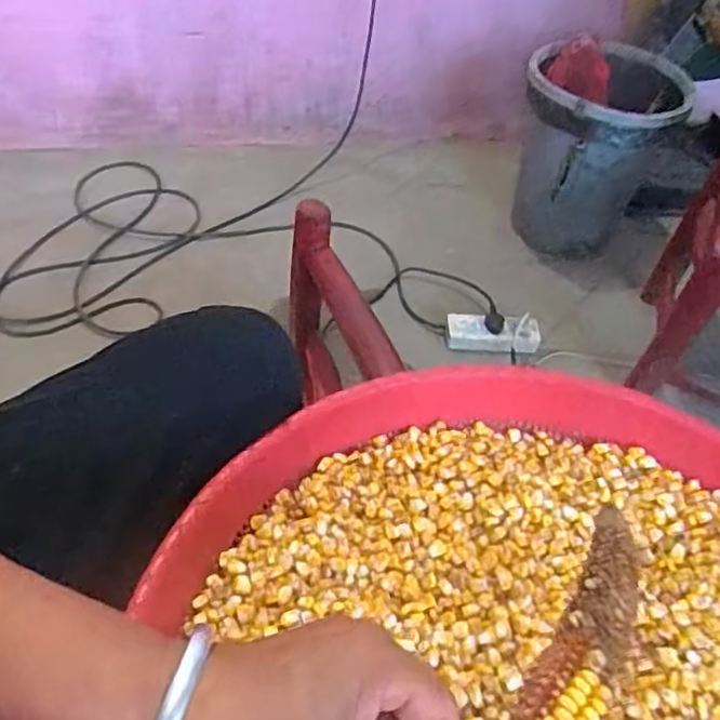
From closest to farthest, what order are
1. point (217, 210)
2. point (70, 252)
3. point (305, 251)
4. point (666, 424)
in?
point (666, 424) < point (305, 251) < point (70, 252) < point (217, 210)

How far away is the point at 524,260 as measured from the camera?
1.305 m

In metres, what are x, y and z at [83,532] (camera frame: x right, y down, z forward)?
(-0.150, 0.094, 0.369)

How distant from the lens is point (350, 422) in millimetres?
485

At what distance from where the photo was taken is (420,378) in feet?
1.639

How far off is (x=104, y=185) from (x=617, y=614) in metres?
1.278

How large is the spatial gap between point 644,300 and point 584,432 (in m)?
0.803

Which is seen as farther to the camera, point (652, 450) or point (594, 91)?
point (594, 91)

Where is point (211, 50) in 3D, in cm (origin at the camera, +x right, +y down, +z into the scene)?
(-28.7, -59.9, 131.2)

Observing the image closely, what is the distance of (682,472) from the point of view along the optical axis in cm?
49.8

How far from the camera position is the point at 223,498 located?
1.386 feet

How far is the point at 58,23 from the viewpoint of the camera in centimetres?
123.5

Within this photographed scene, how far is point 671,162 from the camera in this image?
150.6cm

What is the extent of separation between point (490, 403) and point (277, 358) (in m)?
0.167

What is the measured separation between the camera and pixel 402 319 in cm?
115.1

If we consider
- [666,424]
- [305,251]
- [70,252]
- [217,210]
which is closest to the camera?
[666,424]

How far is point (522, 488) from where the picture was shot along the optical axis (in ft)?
1.575

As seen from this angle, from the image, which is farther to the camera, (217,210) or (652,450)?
(217,210)

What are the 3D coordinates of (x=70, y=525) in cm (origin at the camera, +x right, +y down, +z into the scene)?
(-15.7, 9.0, 36.8)

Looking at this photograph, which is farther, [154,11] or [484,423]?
[154,11]

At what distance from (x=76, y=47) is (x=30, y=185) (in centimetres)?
27.2

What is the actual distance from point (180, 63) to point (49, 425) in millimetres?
1125

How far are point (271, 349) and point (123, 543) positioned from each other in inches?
6.24
